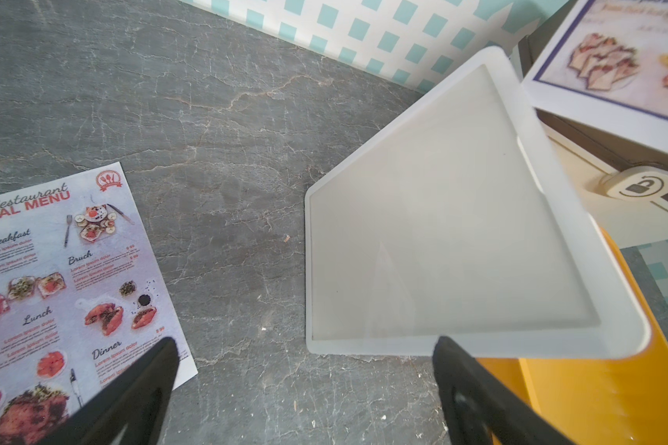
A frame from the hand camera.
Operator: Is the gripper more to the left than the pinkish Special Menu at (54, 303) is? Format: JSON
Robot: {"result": false}
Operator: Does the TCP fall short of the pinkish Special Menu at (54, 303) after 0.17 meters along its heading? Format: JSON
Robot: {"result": false}
